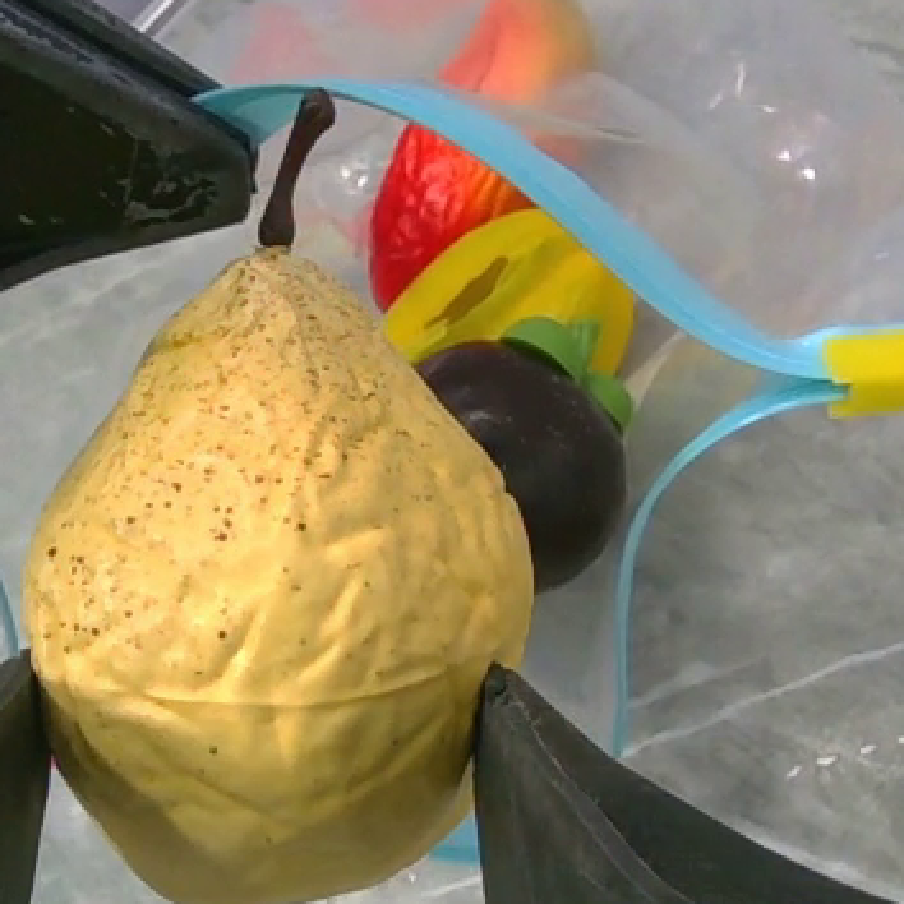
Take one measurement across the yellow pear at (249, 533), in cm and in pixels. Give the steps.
Physical span ≈ 6.0 cm
Opposite edges: (28, 635), (467, 433)
Span in the image = sqrt((467 - 28)^2 + (635 - 433)^2) = 483 px
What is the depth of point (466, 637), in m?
0.134
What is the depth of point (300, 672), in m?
0.123
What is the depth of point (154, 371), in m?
0.139
